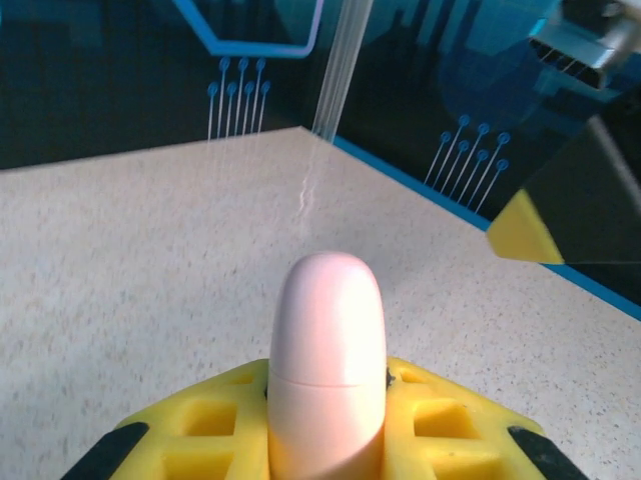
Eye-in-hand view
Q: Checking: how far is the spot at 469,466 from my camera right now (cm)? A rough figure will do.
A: It's about 5 cm away.
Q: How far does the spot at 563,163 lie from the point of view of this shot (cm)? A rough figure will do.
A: It's 15 cm away.
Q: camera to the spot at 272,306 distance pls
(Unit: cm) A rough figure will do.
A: It's 39 cm away.
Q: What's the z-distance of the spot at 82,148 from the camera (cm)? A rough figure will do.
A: I'd say 51 cm.
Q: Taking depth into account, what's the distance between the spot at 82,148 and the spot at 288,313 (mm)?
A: Close to 562 mm.
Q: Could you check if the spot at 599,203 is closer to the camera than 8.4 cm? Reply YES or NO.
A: NO
